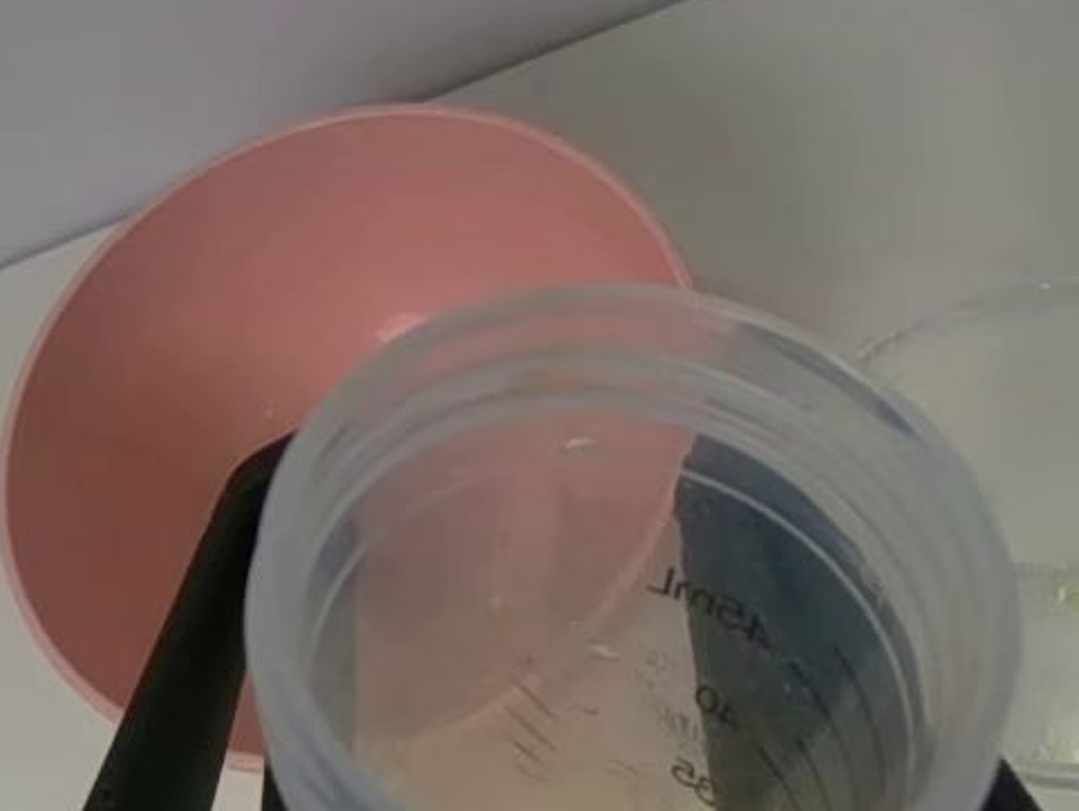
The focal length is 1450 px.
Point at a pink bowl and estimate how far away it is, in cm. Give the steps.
Location: (379, 216)
Endpoints: (7, 554), (558, 139)
Size in the image = √((558 − 7)² + (554 − 139)²) = 690 px
Actual size ≈ 14.4 cm
Distance from the camera = focal length × actual size / size in the image = 1450 × 14.4 / 690 = 30.3 cm
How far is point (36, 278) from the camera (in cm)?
42.9
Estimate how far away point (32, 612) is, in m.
0.29
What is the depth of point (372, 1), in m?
0.38
